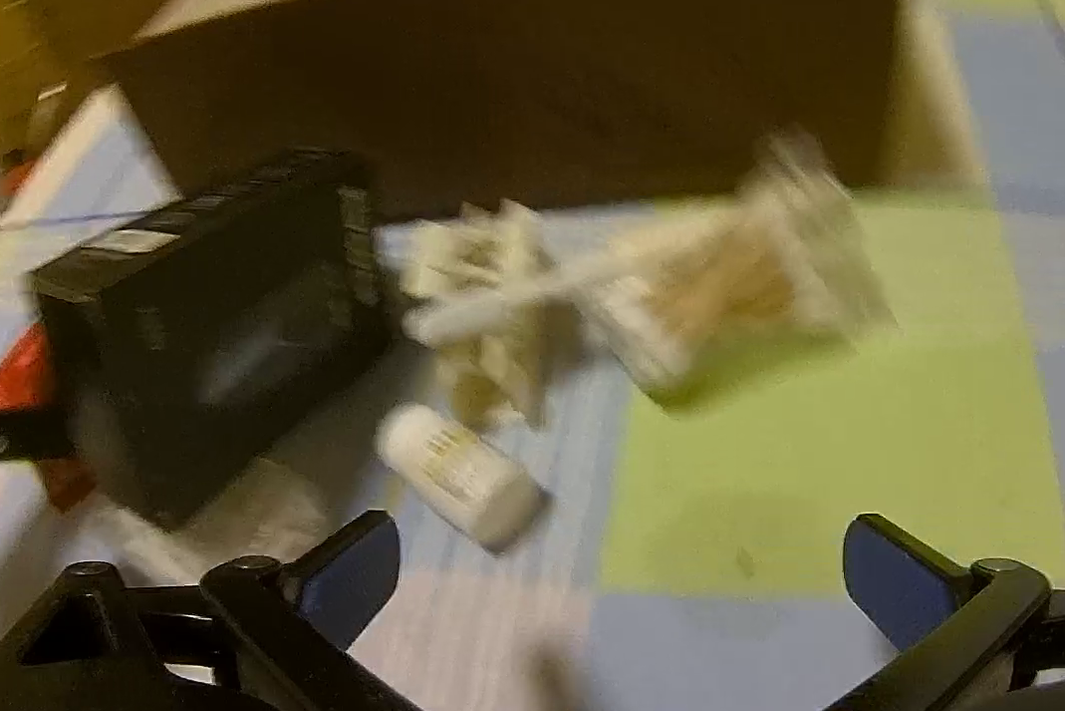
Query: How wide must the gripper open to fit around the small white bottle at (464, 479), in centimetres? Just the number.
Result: 2.7
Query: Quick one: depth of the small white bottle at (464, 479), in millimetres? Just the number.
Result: 220
